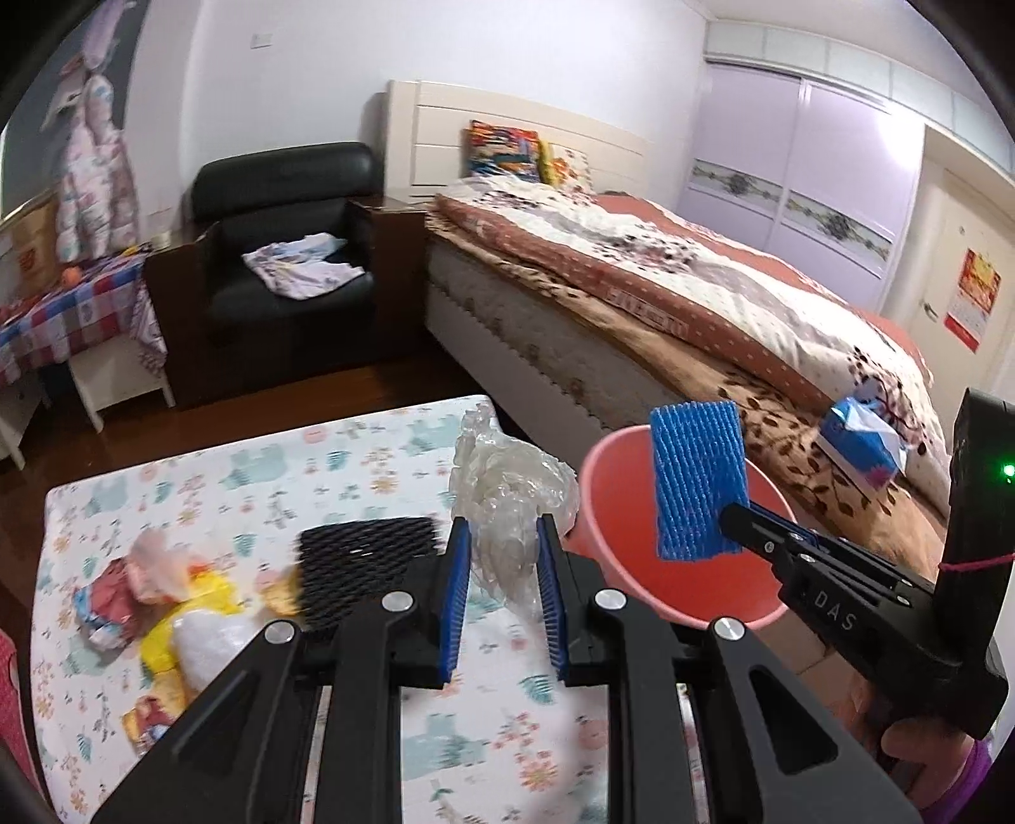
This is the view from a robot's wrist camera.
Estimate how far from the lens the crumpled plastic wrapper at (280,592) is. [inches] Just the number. 8.0
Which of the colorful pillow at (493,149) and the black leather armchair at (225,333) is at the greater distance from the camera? colorful pillow
